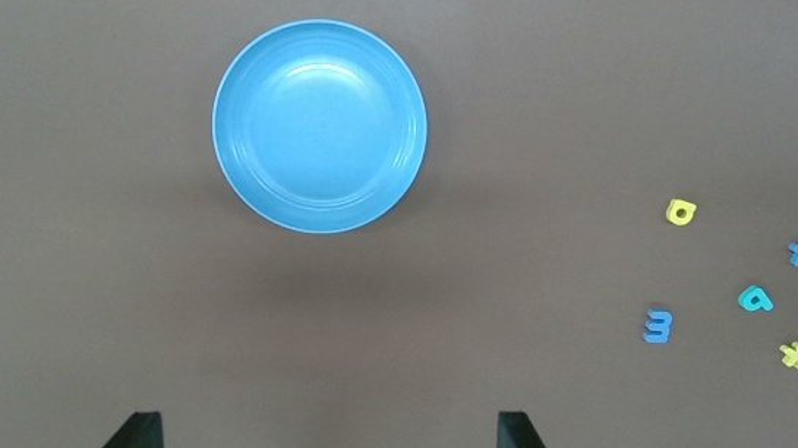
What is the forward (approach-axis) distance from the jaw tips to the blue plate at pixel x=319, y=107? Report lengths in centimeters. 38.6 cm
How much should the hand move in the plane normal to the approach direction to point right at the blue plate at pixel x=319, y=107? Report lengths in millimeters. left 36 mm; up 126 mm
